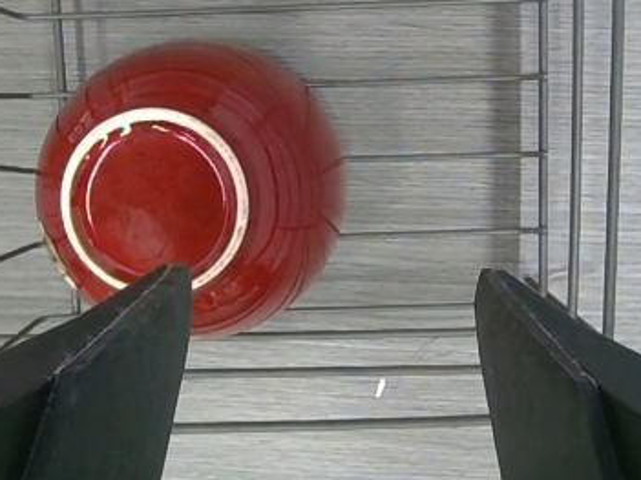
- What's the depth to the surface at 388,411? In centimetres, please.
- ~32.2 cm
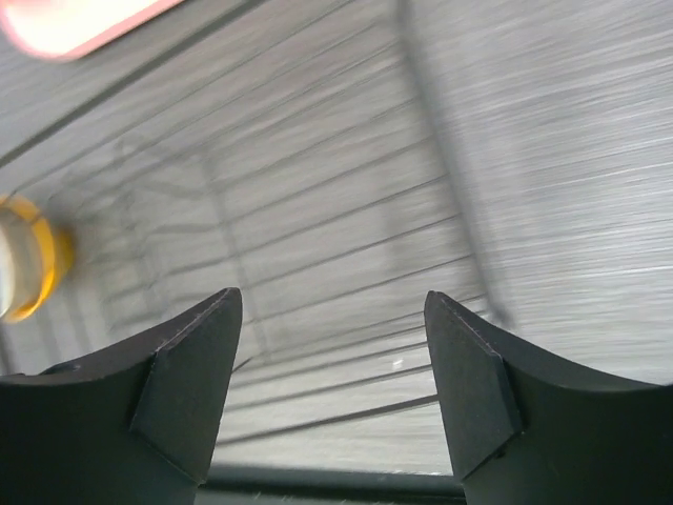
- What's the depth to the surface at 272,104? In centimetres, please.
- ~36.2 cm
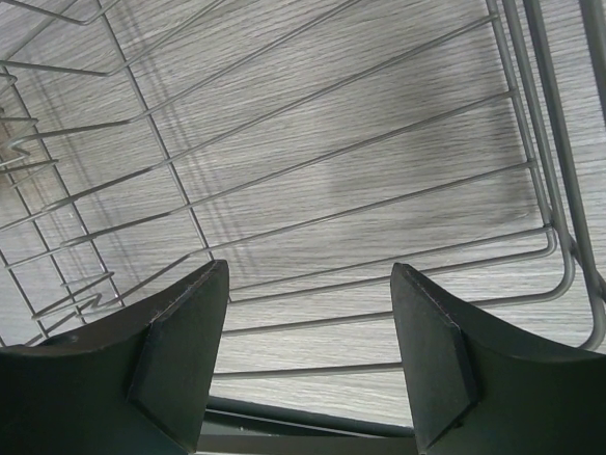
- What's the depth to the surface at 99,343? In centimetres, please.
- ~7.2 cm
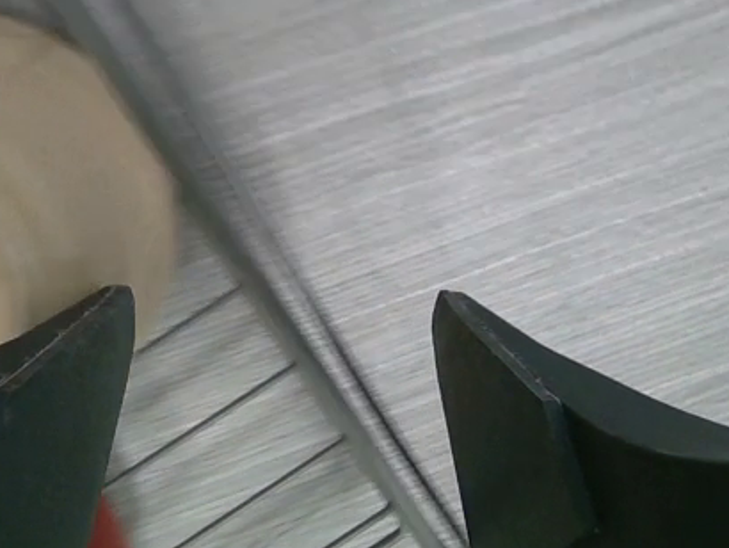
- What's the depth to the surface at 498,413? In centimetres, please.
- ~10.4 cm
